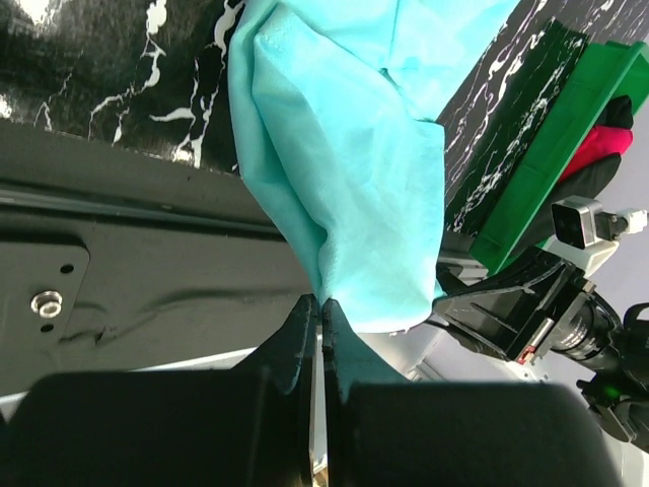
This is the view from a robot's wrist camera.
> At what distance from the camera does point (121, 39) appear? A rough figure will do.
7 inches
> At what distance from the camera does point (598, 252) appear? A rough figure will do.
14 inches
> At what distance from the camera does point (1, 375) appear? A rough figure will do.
9 inches
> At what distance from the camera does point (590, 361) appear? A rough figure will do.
15 inches
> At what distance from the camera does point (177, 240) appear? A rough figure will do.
10 inches
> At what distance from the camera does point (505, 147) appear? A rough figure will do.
21 inches
